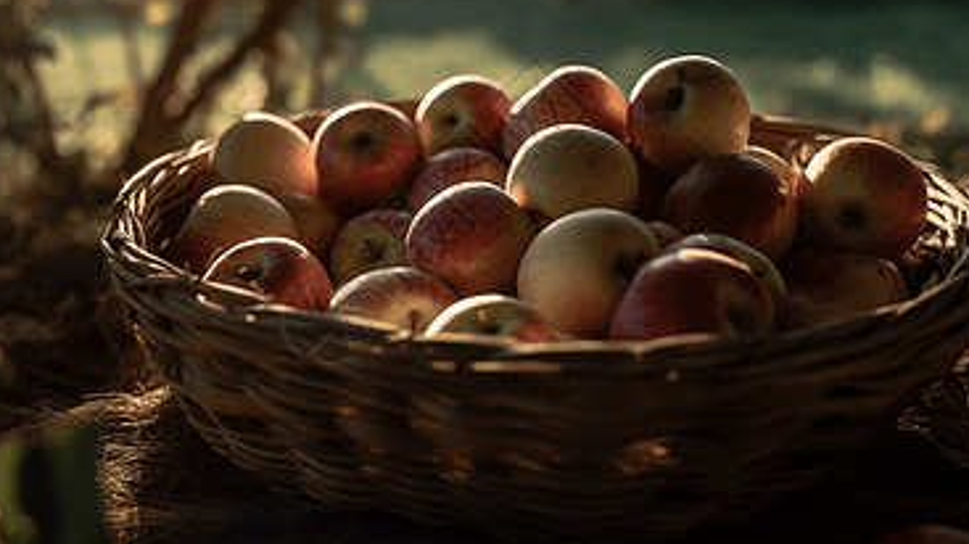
Is the pile of apple near <558, 209> or is the wicker basket near <545, 400> the farther one from the camera? Probably the pile of apple.
Depth of pixel <273, 349> from the viewer? 65.3 cm from the camera.
Give the 3D distance separating the wicker basket near <545, 400> and pixel <370, 154>. They're about 33.9 cm apart.
Can you estimate how far the pile of apple near <558, 209> is from pixel <378, 394>? They're about 21.4 cm apart.
Give the depth of pixel <378, 394> relative to the camera. Somewhere near 64.0 cm.
Give me the depth of pixel <339, 474>. I'd estimate 68.1 cm.
